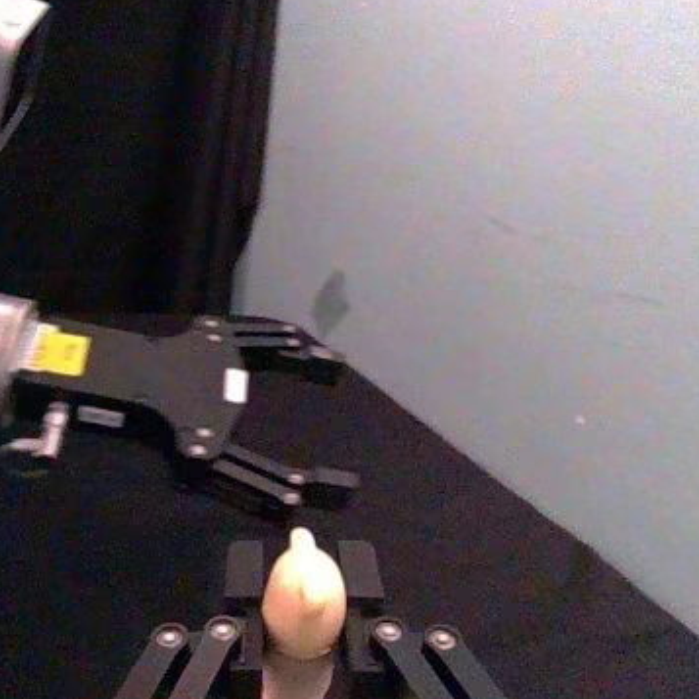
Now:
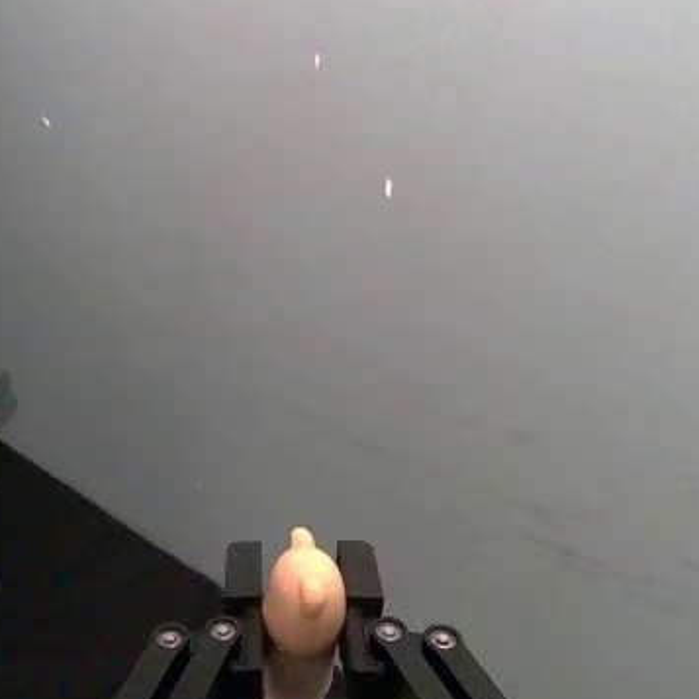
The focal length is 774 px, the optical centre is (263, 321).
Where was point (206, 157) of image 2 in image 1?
out of view
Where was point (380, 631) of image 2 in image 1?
on the gripper
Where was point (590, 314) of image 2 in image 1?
out of view
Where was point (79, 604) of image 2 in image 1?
[417, 534]
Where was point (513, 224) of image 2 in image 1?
out of view
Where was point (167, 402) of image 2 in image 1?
[546, 310]
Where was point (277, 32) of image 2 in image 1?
out of view
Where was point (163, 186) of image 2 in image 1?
[577, 29]
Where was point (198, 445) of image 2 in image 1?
[586, 367]
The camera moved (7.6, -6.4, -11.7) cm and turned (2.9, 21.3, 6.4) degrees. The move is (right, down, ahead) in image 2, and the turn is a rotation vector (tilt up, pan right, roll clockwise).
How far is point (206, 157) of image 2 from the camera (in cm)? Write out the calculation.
In image 1: out of view, so can't triangulate
Depth by eye ≈ 65.1 cm
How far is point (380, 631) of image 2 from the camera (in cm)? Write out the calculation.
In image 1: it moves with the camera, so can't triangulate
Depth by eye ≈ 13.7 cm
